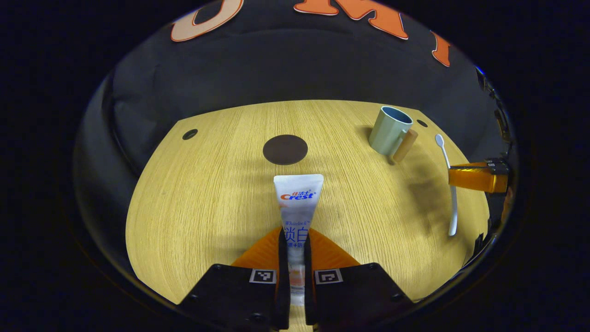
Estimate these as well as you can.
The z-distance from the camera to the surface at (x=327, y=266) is 7 centimeters.
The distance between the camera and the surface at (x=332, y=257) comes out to 8 centimeters.
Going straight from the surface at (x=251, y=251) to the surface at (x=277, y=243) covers 2 centimeters.
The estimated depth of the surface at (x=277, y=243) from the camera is 10 centimeters.
